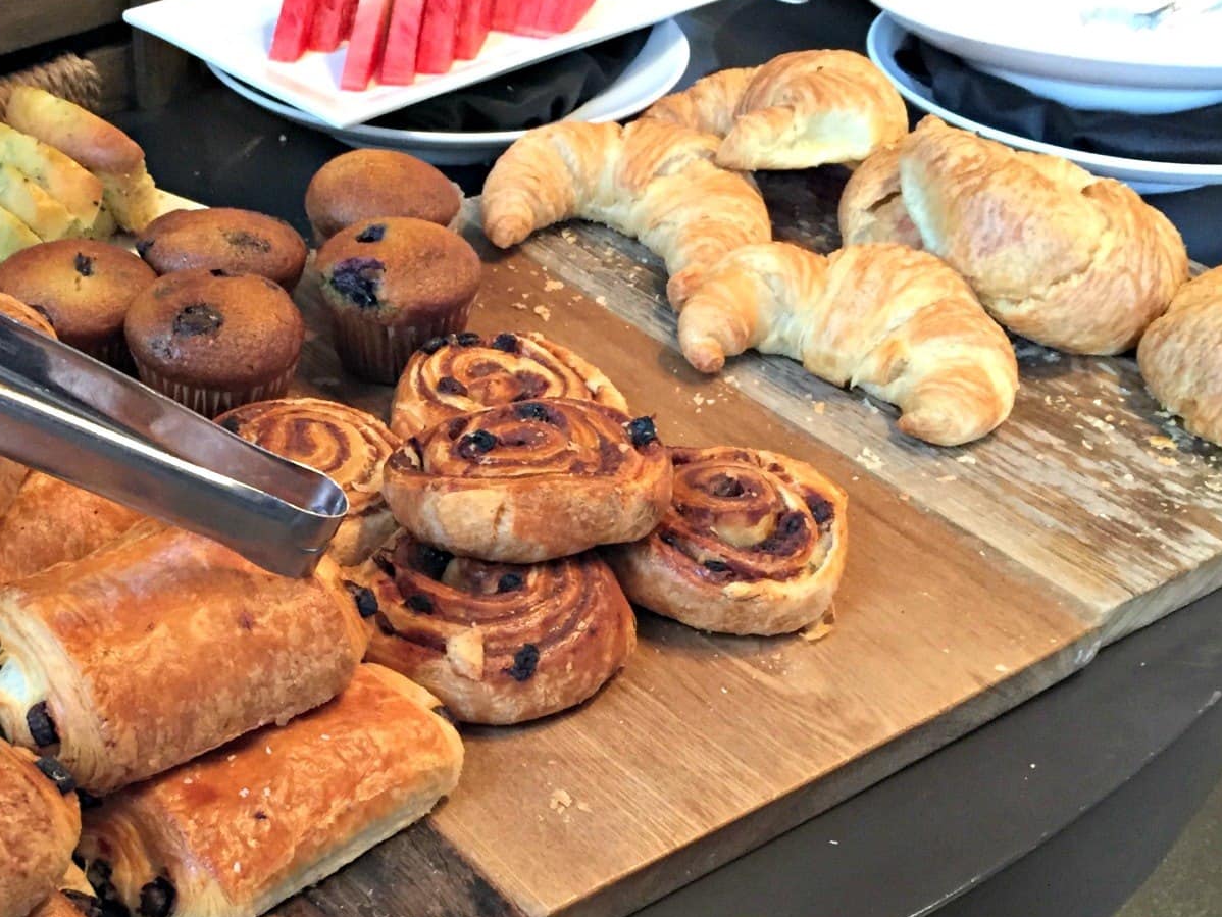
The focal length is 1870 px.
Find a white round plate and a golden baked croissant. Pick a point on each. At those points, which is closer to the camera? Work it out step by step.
White round plate: pixel (486, 147), depth ≈ 83.0 cm
Golden baked croissant: pixel (863, 328), depth ≈ 70.5 cm
Depths: 70.5 < 83.0
Closer to the camera: golden baked croissant
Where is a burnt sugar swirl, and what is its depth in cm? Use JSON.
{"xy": [530, 479], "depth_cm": 57.1}
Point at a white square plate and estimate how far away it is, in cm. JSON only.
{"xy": [316, 73], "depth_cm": 84.1}
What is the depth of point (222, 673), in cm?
51.1
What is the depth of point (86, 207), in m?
0.790
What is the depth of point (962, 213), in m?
0.728
